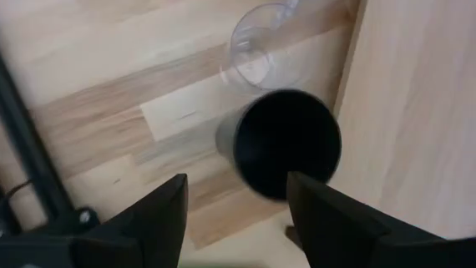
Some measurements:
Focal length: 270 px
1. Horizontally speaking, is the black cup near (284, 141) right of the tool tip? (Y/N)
Y
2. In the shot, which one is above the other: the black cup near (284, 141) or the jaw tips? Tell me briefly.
In the shot, the black cup near (284, 141) is above the jaw tips.
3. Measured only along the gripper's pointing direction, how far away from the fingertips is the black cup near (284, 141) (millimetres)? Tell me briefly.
The black cup near (284, 141): 153 millimetres.
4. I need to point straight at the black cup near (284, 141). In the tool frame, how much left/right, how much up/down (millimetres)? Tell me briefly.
Move 61 millimetres right and 40 millimetres down.
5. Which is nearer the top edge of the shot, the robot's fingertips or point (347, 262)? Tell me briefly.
The robot's fingertips are nearer the top of the shot than point (347, 262).
